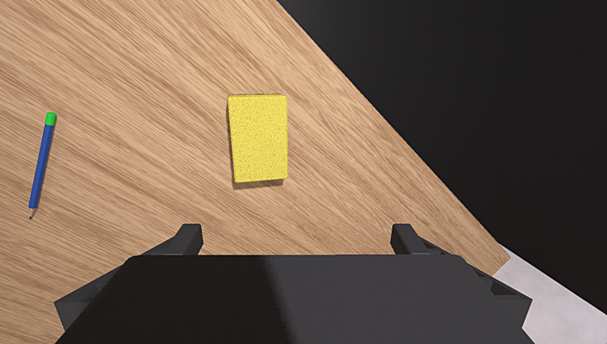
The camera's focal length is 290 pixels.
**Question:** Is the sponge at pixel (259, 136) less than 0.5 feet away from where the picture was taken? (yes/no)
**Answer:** No.

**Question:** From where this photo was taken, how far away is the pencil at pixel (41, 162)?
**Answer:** ~1.1 feet.

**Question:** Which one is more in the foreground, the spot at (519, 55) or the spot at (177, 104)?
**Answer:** The spot at (177, 104).

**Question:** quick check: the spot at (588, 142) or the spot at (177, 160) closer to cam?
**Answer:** The spot at (177, 160).

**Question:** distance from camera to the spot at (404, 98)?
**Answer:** ~4.3 feet.

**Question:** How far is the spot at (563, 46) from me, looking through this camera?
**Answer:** ~4.7 feet.

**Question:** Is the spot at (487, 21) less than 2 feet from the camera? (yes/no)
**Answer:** No.

